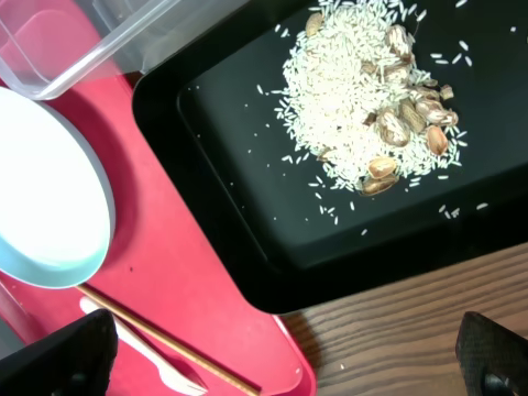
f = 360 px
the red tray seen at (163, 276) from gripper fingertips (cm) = 25.7
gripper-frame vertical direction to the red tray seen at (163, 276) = down
